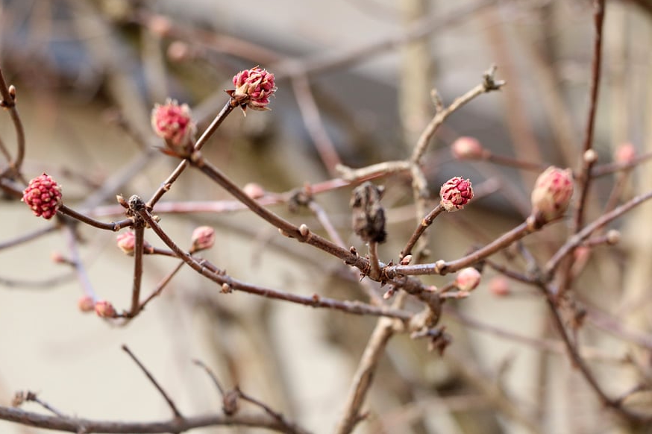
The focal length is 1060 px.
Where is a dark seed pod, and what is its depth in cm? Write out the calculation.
Pixel: (368, 212)
Endpoints: (364, 183), (372, 241)
Size in the image = sqrt((372 - 364)**2 + (241 - 183)**2) = 59 px
Physical size ~ 1.4 cm
Distance from the camera = focal length * physical size / size in the image = 1060 * 1.4 / 59 = 25.2 cm
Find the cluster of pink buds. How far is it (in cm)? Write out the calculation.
Pixel: (551, 194)
Endpoints: (539, 224), (562, 169)
Size in the image = sqrt((562 - 539)**2 + (224 - 169)**2) = 60 px
Physical size ~ 1.4 cm
Distance from the camera = focal length * physical size / size in the image = 1060 * 1.4 / 60 = 24.7 cm
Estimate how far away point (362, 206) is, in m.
0.252
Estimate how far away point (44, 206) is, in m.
0.265
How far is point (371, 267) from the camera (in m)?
0.264
